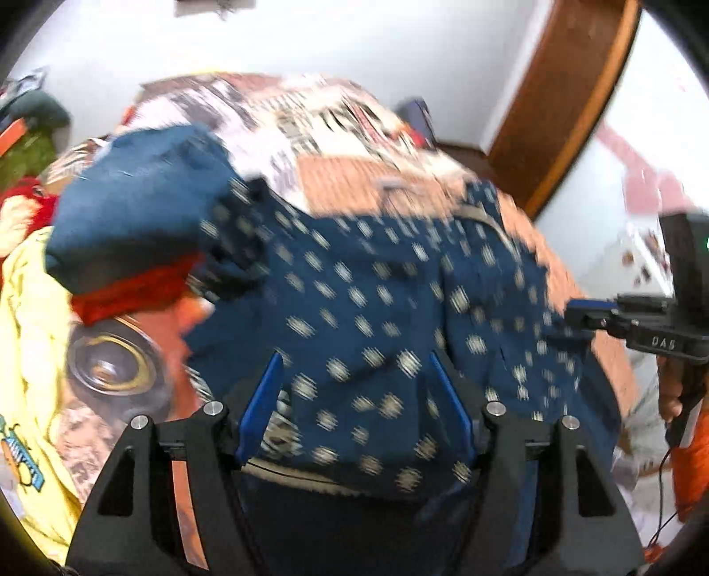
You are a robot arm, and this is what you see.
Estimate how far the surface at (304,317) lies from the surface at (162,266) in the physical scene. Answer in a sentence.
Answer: The direct distance between the surface at (162,266) and the surface at (304,317) works out to 177 mm.
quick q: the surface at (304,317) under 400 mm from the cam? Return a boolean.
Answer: true
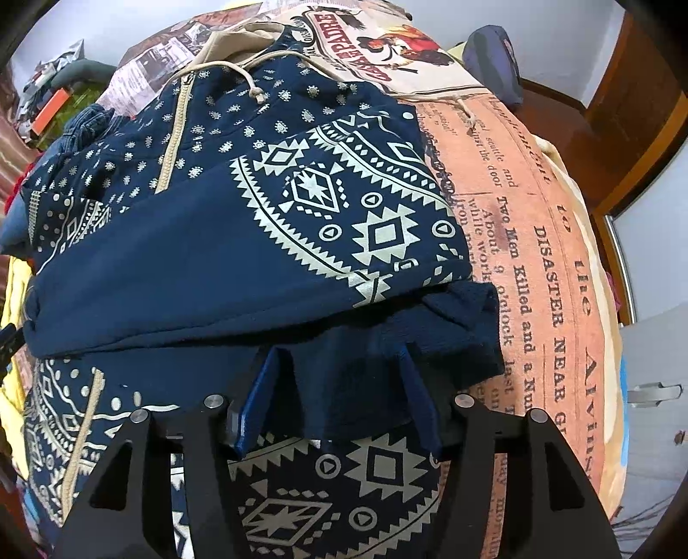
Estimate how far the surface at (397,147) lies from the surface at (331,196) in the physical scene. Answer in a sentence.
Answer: The direct distance between the surface at (331,196) and the surface at (397,147) works out to 54 mm.
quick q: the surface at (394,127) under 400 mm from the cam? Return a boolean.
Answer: true
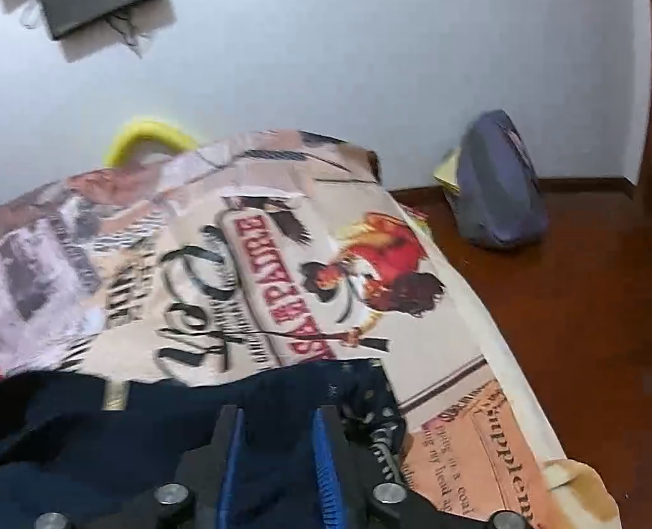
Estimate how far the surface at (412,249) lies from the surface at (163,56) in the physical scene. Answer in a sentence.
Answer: The direct distance between the surface at (163,56) and the surface at (412,249) works out to 1112 mm.
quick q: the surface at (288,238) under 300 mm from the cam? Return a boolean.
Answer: false
